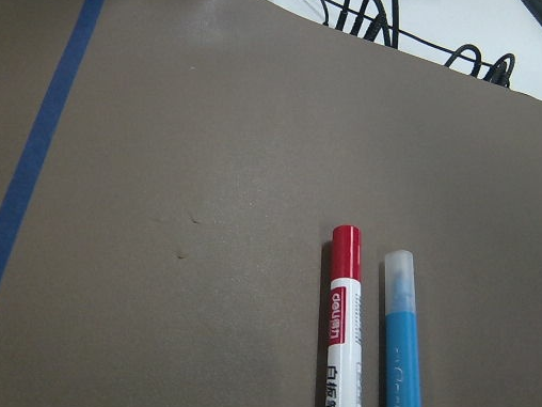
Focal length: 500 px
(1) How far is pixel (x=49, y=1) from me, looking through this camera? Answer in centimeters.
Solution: 29cm
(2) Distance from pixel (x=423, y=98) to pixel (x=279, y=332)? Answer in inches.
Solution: 9in
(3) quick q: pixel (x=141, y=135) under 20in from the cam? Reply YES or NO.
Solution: YES
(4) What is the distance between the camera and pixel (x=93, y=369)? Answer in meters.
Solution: 0.19m
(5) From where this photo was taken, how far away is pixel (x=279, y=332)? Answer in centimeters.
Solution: 23cm
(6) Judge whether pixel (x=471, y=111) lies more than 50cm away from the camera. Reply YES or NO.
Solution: NO
